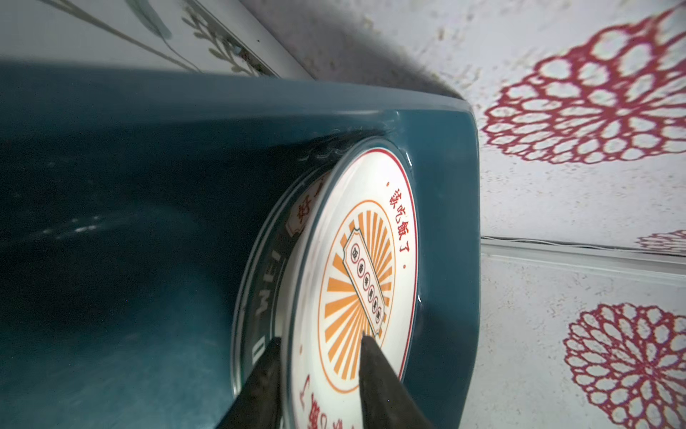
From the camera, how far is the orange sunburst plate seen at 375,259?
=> 16.3cm
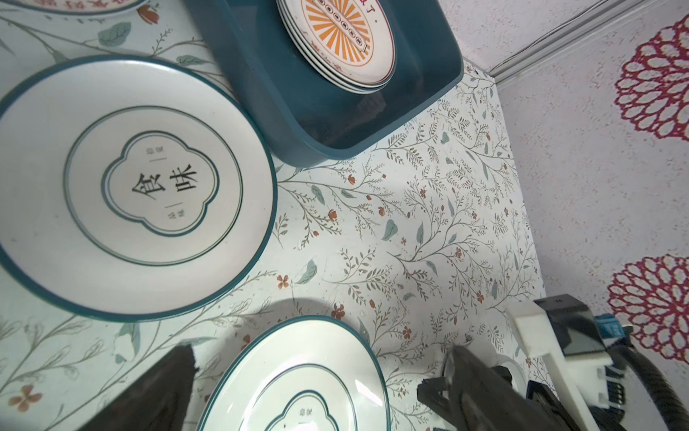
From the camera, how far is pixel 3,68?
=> 15.1cm
